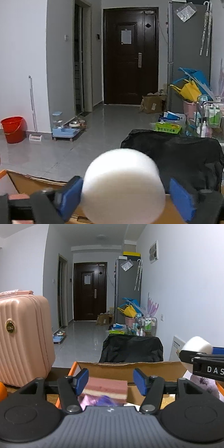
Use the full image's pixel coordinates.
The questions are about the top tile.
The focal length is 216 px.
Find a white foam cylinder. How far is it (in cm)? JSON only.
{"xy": [124, 190], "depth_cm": 11.7}
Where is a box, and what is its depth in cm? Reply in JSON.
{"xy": [34, 183], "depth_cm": 31.6}
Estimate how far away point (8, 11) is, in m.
2.23
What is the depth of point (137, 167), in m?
0.12
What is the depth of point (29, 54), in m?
2.38
